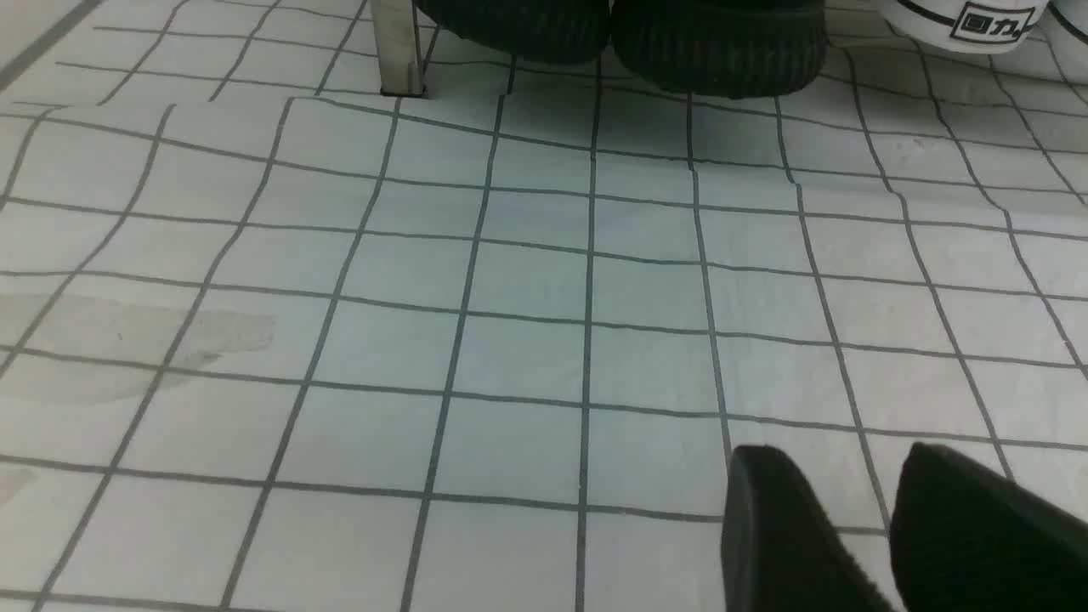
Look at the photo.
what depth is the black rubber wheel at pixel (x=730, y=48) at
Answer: 337 mm
